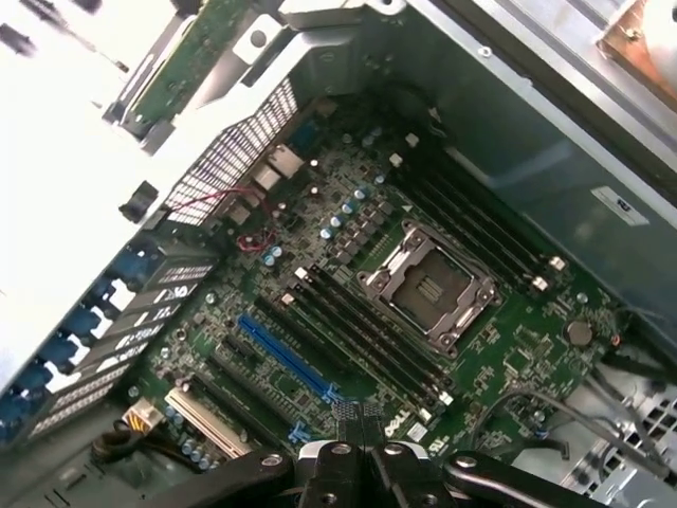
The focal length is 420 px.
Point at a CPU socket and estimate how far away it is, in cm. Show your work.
Location: (428, 280)
Opposite edges: (391, 254), (474, 319)
Size in pixels = sqrt((474 - 391)**2 + (319 - 254)**2) = 105 px
Actual size ~ 8.4 cm
Depth = focal length * actual size / size in pixels = 420 * 8.4 / 105 = 33.6 cm
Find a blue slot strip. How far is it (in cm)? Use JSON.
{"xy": [248, 323], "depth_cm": 33.1}
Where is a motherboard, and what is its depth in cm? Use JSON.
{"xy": [377, 280], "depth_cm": 33.1}
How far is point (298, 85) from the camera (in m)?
0.269
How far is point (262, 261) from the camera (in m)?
0.341
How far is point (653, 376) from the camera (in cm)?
34.6
